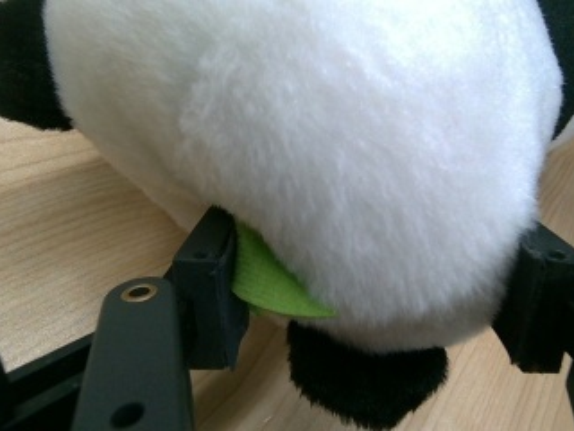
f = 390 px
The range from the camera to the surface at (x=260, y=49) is 78 millimeters.
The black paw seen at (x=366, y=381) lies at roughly 88 millimeters from the camera.
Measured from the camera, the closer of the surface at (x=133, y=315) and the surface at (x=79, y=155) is the surface at (x=133, y=315).
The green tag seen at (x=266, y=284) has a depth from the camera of 76 millimeters.
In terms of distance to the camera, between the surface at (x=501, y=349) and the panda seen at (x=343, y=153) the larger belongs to the surface at (x=501, y=349).
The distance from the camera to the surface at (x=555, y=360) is 74 millimeters.
